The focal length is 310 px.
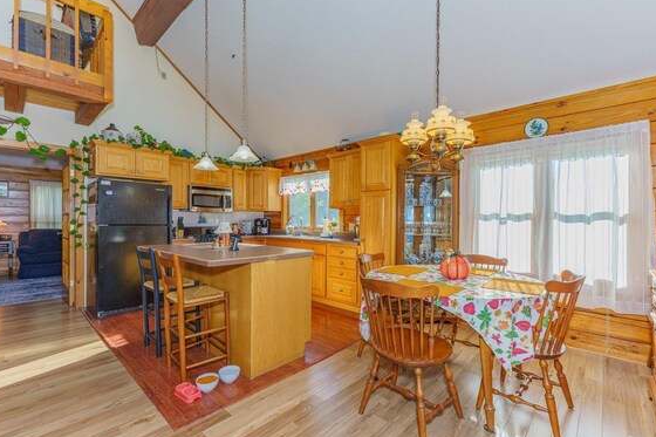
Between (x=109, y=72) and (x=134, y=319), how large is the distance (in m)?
2.87

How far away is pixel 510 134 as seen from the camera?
11.2 ft

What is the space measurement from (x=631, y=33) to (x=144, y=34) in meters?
5.59

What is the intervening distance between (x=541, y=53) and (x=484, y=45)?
0.49m

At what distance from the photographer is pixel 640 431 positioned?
1.82m

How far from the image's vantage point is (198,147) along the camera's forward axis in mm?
5551

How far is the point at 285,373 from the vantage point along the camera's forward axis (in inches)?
96.8

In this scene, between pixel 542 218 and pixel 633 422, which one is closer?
pixel 633 422

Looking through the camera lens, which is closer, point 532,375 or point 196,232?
point 532,375

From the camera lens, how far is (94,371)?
2445 mm

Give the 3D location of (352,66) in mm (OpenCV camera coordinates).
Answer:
(283, -1808, 3690)

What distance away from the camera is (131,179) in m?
4.19

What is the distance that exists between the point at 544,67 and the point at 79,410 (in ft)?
15.1

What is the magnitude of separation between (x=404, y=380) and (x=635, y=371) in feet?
6.37

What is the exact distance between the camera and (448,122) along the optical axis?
6.73ft

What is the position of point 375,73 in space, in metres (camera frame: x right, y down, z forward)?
(0.55, -1.70, 3.65)

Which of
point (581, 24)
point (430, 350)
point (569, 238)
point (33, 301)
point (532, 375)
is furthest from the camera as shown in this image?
point (33, 301)

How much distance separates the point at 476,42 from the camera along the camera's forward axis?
2930 mm

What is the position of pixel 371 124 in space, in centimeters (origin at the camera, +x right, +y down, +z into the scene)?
(62, -133, 441)

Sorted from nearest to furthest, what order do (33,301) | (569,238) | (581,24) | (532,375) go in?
(532,375), (581,24), (569,238), (33,301)

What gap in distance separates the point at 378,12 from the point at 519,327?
295 centimetres

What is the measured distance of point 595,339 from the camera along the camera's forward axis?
2959 millimetres

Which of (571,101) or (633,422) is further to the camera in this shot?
(571,101)
